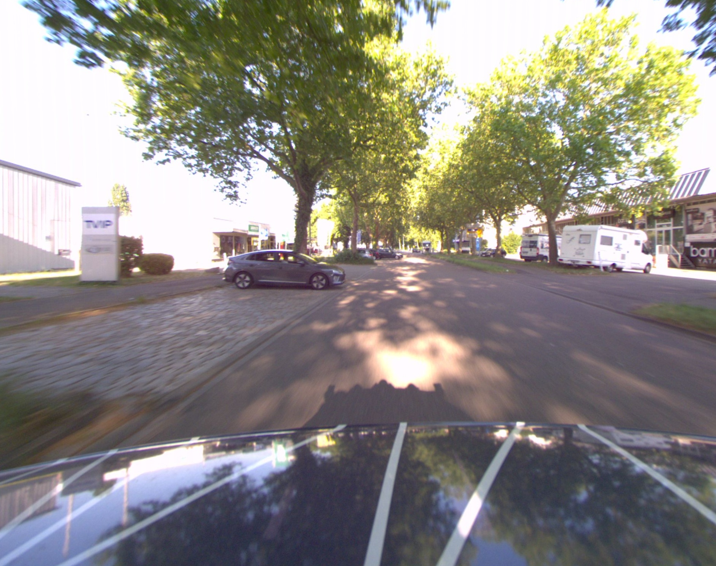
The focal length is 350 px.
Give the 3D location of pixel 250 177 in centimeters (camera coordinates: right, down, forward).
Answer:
(-550, -563, 1873)

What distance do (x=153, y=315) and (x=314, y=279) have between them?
5148 mm

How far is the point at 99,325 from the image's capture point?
806 cm

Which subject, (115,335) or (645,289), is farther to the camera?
(645,289)

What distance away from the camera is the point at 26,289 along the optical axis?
12.9 meters

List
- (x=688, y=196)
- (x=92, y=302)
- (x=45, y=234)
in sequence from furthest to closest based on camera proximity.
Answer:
(x=688, y=196) → (x=45, y=234) → (x=92, y=302)

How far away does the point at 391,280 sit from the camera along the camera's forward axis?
56.4ft

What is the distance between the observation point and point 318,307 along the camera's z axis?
10.1m

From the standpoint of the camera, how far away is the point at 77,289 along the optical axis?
1299 centimetres

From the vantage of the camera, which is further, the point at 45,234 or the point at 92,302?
the point at 45,234

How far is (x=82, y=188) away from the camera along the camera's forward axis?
21532mm

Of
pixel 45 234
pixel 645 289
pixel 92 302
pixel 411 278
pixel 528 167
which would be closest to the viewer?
pixel 92 302

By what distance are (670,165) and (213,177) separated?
1003 inches

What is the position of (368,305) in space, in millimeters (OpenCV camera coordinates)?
(393, 625, 10025)

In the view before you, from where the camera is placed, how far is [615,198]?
2180cm

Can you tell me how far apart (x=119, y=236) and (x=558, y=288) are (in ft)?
51.4

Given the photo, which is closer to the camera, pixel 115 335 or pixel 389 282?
pixel 115 335

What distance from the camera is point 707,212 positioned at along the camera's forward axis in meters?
24.0

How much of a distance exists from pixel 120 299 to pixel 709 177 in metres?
40.9

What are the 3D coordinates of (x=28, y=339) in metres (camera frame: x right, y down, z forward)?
(-5.62, 0.92, 7.00)

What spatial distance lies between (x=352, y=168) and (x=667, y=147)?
62.5 ft

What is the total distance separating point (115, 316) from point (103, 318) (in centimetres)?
26

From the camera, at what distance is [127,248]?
1487 cm
